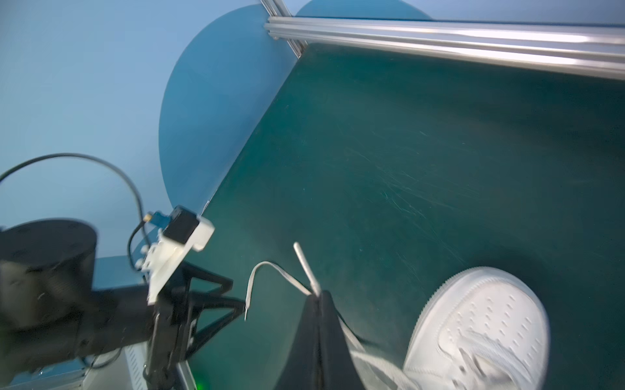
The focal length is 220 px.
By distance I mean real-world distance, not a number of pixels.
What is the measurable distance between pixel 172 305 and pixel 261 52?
1.825ft

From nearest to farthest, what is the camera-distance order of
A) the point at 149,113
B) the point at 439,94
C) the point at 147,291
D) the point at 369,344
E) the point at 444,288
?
1. the point at 147,291
2. the point at 444,288
3. the point at 369,344
4. the point at 439,94
5. the point at 149,113

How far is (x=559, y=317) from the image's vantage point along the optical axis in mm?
229

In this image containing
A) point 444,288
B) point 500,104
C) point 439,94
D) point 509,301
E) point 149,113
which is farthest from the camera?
point 149,113

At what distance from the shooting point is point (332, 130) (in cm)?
45.8

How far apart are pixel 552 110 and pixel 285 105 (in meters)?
0.481

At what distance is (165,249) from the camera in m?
0.239

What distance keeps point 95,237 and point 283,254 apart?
275mm

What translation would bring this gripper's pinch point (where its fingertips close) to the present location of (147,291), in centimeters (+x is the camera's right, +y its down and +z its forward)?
(-17.7, 6.3, 14.0)

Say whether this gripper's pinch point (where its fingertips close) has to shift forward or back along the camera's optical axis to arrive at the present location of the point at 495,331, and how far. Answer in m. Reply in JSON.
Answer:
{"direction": "forward", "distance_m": 0.111}

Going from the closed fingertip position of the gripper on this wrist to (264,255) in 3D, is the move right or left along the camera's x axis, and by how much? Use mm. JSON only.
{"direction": "left", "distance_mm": 97}

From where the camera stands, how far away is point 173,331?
22.1 centimetres

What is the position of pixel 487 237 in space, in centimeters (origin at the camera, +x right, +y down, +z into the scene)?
(22.0, 7.1, 27.9)

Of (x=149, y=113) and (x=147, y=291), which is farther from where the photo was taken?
(x=149, y=113)

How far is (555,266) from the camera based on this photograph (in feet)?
0.794

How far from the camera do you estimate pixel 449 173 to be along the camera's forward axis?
0.324 m

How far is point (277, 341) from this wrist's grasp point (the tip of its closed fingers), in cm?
34.1

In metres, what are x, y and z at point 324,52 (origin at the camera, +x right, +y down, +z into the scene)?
(0.027, -0.295, 0.553)

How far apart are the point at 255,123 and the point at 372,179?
1.342 feet

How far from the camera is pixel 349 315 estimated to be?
1.059 ft

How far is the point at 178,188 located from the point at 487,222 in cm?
64.6

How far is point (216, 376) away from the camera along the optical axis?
1.297ft

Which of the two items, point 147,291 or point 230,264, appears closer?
point 147,291

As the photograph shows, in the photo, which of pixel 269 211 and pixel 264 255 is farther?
pixel 269 211

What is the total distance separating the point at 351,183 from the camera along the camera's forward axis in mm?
394

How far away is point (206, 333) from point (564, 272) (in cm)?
39.9

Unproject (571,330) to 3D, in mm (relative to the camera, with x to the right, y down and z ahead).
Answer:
(260, 145, 222)
